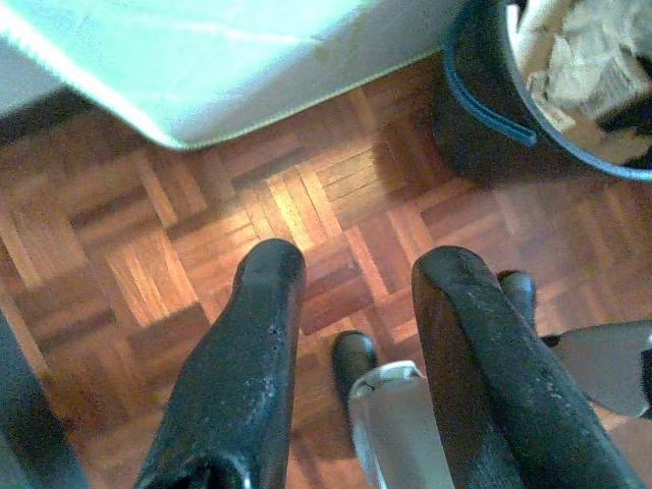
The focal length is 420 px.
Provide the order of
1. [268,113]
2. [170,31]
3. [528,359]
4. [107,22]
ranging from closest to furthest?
[528,359]
[107,22]
[170,31]
[268,113]

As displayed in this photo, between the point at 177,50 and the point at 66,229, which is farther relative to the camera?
the point at 66,229

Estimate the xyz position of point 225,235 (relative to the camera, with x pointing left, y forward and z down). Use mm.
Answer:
(154, 623, -13)

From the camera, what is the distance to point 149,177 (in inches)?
24.22

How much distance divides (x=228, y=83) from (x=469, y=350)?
456 mm

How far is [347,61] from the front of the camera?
1.724 feet

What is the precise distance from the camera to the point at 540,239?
65.3 centimetres

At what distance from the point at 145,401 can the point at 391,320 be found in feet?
1.268

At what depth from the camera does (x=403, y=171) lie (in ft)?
2.104

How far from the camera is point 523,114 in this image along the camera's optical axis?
0.366 meters

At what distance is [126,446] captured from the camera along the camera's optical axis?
609 mm

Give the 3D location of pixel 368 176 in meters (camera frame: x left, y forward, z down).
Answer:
(-0.061, 0.638, -0.104)

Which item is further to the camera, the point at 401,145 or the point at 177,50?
the point at 401,145

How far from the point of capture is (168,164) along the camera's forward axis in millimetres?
617

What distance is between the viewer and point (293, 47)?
0.432m

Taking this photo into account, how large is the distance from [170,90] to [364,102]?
0.306 m

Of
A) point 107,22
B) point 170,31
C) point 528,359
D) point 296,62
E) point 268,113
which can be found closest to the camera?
point 528,359

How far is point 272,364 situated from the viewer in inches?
2.38

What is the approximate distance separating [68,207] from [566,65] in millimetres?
696

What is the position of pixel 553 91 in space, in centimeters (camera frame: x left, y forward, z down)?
(-27.9, 51.2, -19.1)

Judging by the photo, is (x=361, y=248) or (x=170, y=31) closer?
(x=170, y=31)

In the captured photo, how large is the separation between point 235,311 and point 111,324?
62.8 cm

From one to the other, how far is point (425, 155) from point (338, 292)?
0.251 meters
